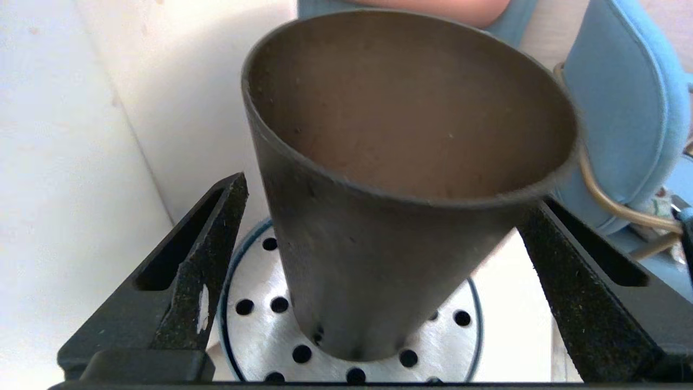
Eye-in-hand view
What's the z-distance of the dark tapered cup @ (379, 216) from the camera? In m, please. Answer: 0.063 meters
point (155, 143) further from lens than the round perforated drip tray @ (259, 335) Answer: no
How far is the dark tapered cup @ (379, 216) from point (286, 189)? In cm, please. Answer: 2.1 centimeters
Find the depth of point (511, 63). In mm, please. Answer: 99 millimeters
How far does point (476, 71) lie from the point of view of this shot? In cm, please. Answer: 10.6 centimeters
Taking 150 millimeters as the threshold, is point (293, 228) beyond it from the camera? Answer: no
